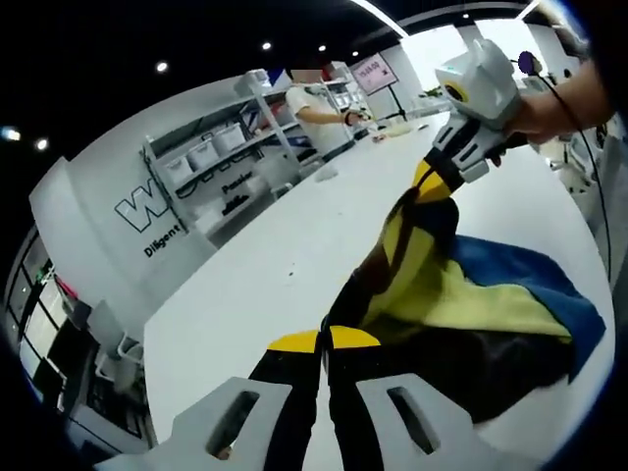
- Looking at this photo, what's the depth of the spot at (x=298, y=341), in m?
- 0.089 metres
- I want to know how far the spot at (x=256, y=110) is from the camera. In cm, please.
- 272.7 centimetres
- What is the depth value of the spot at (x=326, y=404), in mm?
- 171 millimetres
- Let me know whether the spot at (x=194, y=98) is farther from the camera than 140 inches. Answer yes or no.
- no
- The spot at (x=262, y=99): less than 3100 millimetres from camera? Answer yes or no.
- yes
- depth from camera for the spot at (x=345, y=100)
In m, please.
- 3.525 metres
